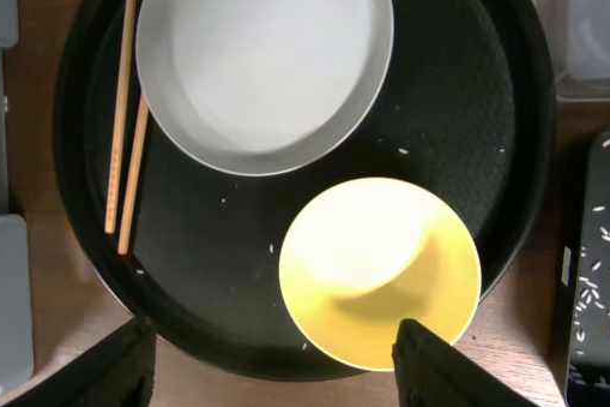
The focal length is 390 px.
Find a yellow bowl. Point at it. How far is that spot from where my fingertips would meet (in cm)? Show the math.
Where the fingertips would meet: at (271, 338), depth: about 9.5 cm
Yellow bowl: at (380, 265), depth: about 27.9 cm
Forward = object depth - fingertip depth = 27.9 - 9.5 = 18.4 cm
Right of the fingertips: about 7.8 cm
Down from the fingertips: about 1.6 cm
Distance = sqrt(forward^2 + right^2 + down^2) = sqrt(18.4^2 + 7.8^2 + 1.6^2) = 20.0 cm
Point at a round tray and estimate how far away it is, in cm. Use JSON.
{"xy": [452, 135], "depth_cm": 26.1}
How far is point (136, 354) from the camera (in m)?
0.08
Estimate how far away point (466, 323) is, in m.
0.22
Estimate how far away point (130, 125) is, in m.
0.32
